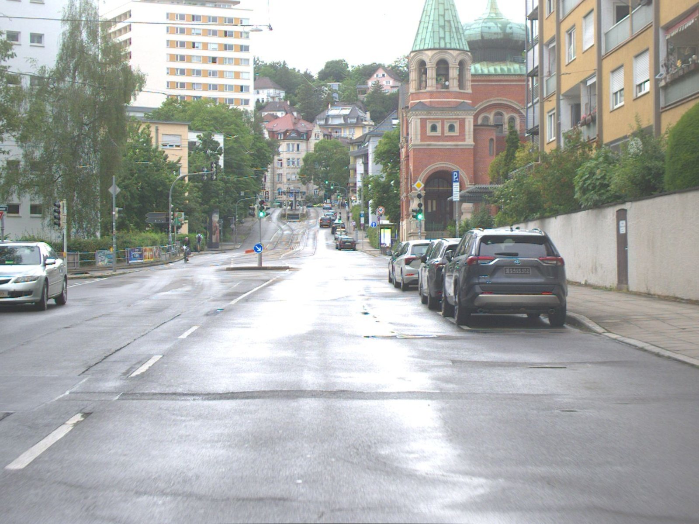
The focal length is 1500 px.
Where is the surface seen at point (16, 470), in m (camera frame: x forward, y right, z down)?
(9.87, -2.20, 1.37)

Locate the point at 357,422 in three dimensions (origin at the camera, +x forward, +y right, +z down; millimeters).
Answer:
(12391, 65, 1325)

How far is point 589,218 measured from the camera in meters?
41.5

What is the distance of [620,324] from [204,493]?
53.2 feet

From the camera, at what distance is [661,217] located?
32800 mm

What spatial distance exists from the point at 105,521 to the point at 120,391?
6700 mm

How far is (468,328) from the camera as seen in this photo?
82.6 feet

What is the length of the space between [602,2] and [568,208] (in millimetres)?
17149

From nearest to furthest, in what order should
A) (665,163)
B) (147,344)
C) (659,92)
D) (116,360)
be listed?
(116,360)
(147,344)
(665,163)
(659,92)

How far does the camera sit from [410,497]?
911cm

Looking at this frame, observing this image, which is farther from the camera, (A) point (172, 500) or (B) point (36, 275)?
(B) point (36, 275)

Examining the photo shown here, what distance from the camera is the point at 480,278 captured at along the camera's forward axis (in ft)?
82.0

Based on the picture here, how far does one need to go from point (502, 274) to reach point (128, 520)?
16.8 m

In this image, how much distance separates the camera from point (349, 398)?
14.3 metres

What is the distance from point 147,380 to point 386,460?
5.87 meters

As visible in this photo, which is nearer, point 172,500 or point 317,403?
point 172,500

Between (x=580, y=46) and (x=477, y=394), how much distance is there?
161ft

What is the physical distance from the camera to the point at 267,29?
55.3m

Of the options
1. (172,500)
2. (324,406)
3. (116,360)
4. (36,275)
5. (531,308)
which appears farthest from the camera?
(36,275)

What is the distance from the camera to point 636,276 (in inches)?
1395

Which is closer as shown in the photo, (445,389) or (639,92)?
(445,389)

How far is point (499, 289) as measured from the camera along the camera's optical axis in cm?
2478

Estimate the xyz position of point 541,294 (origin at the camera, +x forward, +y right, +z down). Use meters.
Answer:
(24.71, 3.17, 0.53)
